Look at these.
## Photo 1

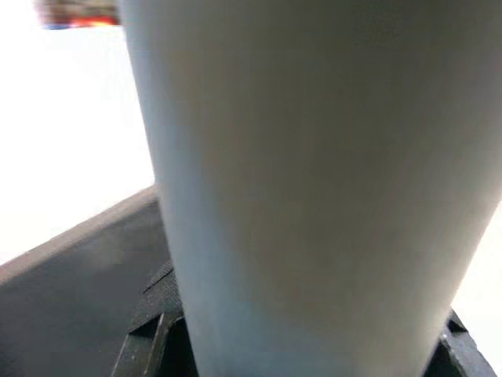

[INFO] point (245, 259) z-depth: 0.052 metres
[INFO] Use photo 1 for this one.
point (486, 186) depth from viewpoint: 0.046 metres
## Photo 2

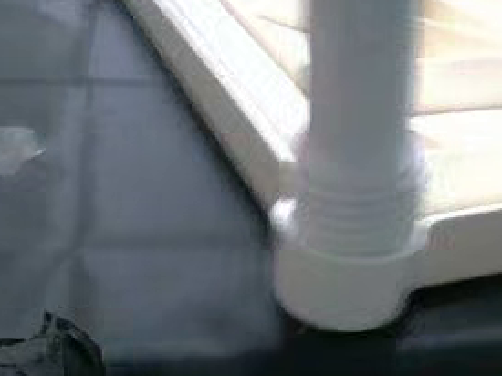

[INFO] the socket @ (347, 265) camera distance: 0.256 metres
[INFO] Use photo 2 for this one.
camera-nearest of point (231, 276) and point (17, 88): point (231, 276)
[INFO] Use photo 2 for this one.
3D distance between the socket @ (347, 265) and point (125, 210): 0.127 metres
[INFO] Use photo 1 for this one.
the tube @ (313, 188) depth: 0.044 metres
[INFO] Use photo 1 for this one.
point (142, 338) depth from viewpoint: 0.063 metres
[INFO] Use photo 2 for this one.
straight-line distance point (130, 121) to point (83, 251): 0.134 metres
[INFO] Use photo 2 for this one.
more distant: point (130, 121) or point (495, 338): point (130, 121)
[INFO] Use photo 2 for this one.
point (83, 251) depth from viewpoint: 0.313 metres
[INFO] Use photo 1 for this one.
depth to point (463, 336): 0.064 metres
